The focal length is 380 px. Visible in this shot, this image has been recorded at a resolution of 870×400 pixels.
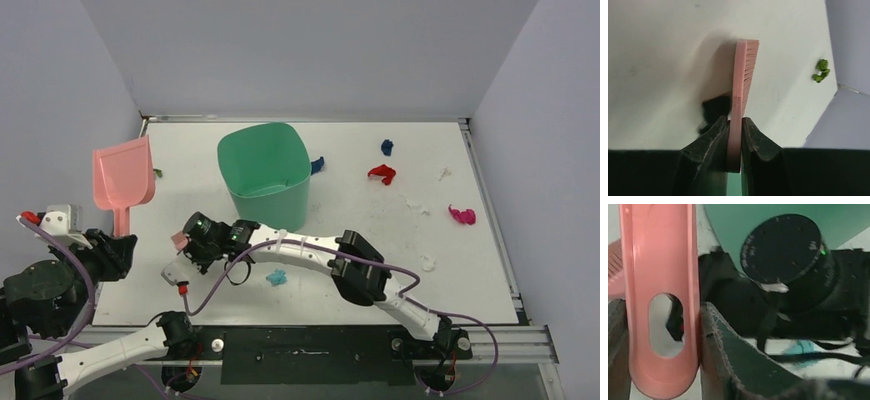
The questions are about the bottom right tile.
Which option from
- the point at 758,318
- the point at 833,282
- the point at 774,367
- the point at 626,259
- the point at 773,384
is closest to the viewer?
the point at 773,384

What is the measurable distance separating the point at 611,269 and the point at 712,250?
15.6cm

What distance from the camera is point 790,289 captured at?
25.6 cm

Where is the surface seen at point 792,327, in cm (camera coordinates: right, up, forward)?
(4.1, -1.9, 30.8)

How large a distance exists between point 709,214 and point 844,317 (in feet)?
1.090

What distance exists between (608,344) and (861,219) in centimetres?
37.2

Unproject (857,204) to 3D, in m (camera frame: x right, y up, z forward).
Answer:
(0.110, 0.093, 0.367)

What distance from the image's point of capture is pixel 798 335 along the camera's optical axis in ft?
1.023

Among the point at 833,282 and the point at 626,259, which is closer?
the point at 626,259

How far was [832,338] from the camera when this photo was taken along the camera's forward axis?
0.994 ft

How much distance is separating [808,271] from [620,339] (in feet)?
0.531

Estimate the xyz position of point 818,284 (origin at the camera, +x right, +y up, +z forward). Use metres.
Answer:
(0.052, 0.012, 0.261)

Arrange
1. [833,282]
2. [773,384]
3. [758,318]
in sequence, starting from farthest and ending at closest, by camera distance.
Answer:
1. [758,318]
2. [833,282]
3. [773,384]

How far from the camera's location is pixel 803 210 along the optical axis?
1.273 feet

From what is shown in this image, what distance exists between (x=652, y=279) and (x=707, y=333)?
3.5 centimetres

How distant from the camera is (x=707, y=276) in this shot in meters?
0.345

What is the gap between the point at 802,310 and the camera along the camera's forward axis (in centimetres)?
28.3

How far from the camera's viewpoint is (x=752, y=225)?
0.466 m

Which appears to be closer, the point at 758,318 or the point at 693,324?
the point at 693,324

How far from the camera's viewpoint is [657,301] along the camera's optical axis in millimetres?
137

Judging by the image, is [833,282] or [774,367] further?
[833,282]

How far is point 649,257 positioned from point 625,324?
0.086 ft

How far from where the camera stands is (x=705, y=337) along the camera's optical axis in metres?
0.108
